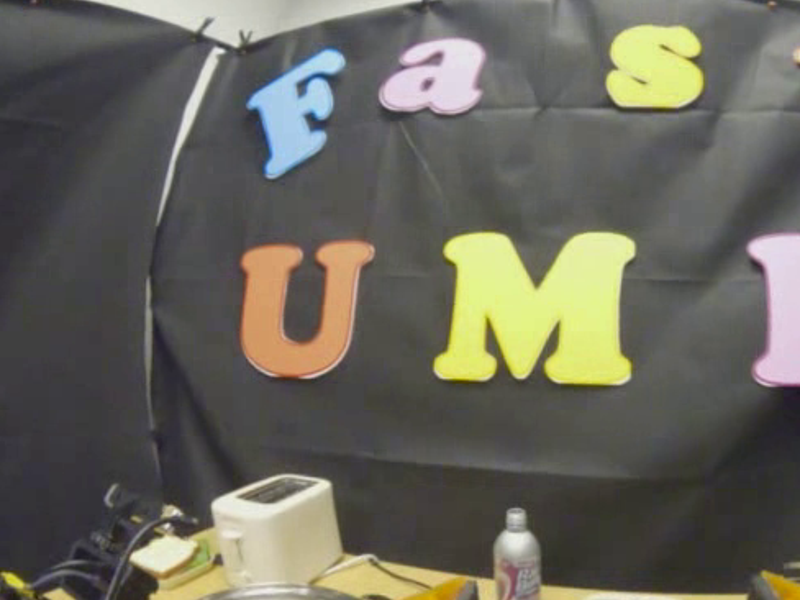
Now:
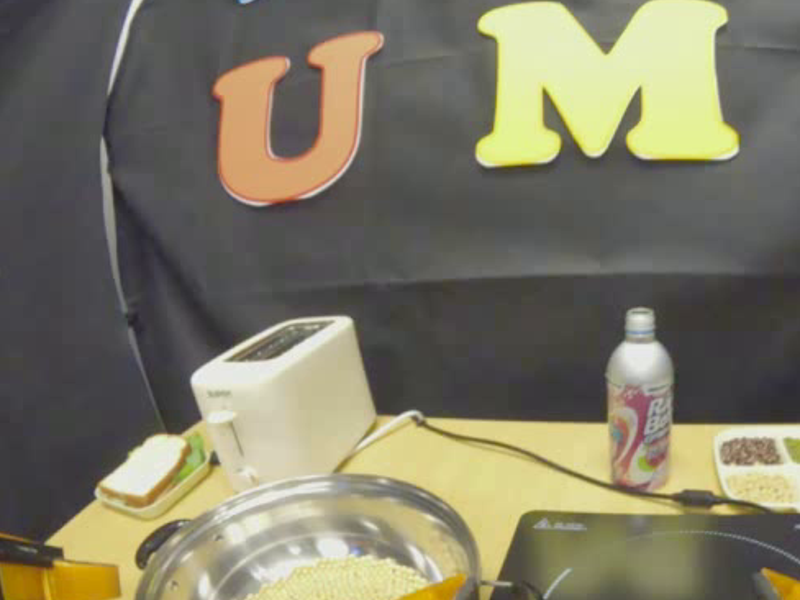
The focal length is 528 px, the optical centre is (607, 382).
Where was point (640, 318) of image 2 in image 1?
[515, 516]
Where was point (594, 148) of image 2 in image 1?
[520, 372]
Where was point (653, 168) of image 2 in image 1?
[565, 389]
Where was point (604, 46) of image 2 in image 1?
[535, 281]
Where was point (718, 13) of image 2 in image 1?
[628, 248]
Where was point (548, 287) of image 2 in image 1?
[479, 476]
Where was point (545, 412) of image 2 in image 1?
[464, 569]
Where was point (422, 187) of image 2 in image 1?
[394, 386]
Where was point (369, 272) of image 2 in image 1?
[350, 446]
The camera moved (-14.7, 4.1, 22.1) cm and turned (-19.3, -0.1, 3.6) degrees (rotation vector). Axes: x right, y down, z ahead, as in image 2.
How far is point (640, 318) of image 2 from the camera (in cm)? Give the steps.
In image 1: (515, 516)
Lens distortion: too large to triangulate
Depth ≈ 47.6 cm
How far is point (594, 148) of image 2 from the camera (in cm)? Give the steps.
In image 1: (520, 372)
Lens distortion: too large to triangulate
Depth ≈ 66.1 cm
